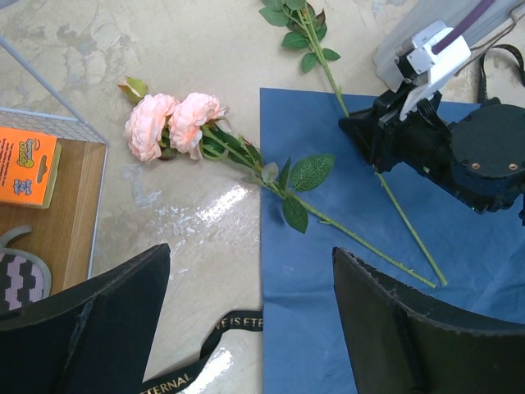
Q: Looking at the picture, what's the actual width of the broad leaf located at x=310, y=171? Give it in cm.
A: Around 3 centimeters across.
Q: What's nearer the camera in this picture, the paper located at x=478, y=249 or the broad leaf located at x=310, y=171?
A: The broad leaf is in front.
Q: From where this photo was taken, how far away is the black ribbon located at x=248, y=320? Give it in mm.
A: Somewhere near 377 millimeters.
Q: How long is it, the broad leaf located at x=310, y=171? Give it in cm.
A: Roughly 5 centimeters at its longest.
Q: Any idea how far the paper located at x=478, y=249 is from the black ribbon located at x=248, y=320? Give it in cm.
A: I'd say 34 centimeters.
